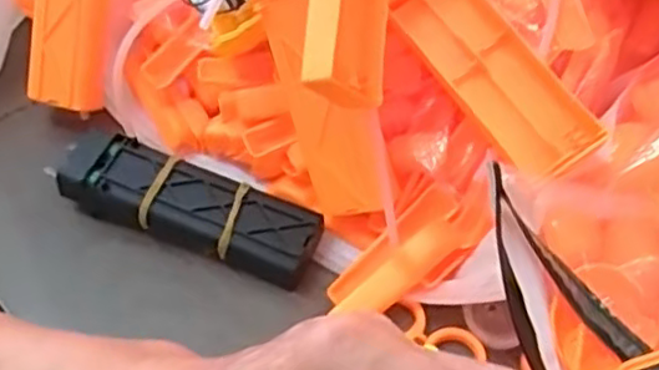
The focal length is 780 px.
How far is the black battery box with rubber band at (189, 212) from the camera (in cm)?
32.3
